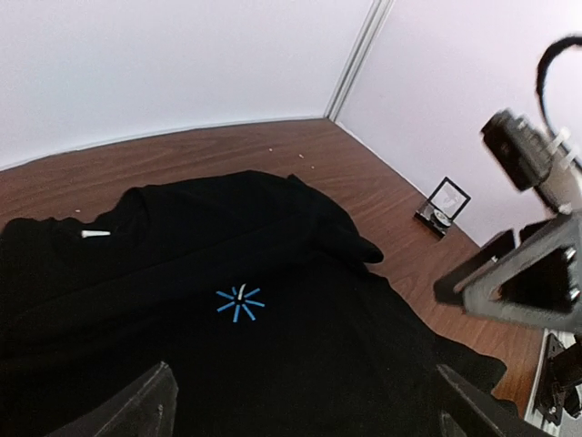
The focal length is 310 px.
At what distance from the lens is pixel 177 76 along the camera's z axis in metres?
0.441

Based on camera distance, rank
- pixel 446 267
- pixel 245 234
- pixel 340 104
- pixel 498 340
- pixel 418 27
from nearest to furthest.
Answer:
pixel 245 234 < pixel 498 340 < pixel 446 267 < pixel 418 27 < pixel 340 104

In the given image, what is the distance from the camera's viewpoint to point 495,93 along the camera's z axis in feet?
1.624

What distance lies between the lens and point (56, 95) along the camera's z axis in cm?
31.6

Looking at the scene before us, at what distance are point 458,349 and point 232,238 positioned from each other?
0.315 m

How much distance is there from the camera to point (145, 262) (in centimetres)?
28.5

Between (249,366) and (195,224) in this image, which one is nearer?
(249,366)

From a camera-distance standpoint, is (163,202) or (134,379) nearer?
(134,379)

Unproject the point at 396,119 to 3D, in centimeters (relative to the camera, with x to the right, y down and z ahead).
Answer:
(23.3, -25.7, 67.8)

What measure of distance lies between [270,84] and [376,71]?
276 millimetres

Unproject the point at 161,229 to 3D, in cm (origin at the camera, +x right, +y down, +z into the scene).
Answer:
(-15.5, 0.3, 32.4)

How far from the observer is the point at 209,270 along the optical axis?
0.283m

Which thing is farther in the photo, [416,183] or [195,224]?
[416,183]

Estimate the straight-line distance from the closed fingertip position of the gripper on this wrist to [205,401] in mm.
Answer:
175

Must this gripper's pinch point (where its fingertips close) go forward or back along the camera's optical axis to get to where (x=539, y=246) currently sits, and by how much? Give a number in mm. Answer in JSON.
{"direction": "forward", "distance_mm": 32}

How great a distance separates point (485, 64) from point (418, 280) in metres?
0.466

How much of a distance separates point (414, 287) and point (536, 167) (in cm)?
28.9

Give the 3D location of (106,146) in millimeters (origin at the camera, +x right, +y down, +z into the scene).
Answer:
(-300, -127, 404)

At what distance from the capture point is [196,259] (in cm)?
29.1

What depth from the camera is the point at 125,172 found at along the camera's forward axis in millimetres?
377

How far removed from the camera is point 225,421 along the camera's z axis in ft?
0.700

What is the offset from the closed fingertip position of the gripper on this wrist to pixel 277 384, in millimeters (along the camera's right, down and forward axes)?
(-20, 89, 160)

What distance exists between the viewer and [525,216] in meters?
0.518

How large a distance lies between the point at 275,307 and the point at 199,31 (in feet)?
1.421

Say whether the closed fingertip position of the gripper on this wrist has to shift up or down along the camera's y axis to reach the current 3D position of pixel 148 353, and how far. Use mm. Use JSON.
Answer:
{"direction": "down", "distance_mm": 57}

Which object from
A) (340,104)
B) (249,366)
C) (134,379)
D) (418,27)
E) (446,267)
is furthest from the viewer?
(340,104)

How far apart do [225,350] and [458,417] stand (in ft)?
0.755
